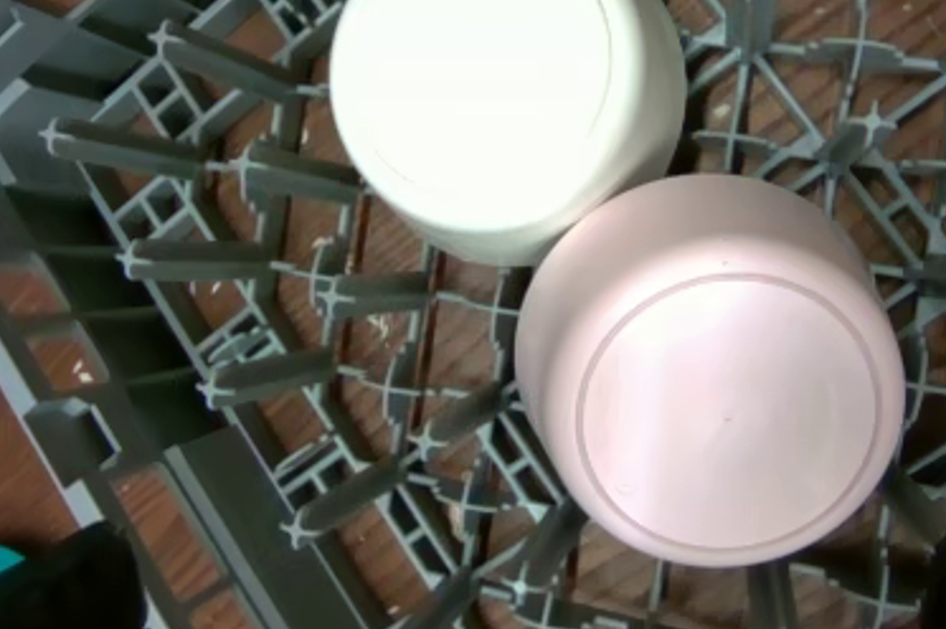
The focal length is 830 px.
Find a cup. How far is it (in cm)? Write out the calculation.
Location: (708, 369)
Opposite edges: (624, 194), (799, 546)
Size in pixels = sqrt((799 - 624)^2 + (546 - 194)^2) = 393 px
Real size: about 10.9 cm
Distance from the camera = focal length * real size / size in pixels = 830 * 10.9 / 393 = 23.0 cm
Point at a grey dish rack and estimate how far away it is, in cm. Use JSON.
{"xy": [107, 153], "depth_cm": 29.6}
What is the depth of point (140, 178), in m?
0.361
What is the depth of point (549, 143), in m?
0.237
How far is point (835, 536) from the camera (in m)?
0.304
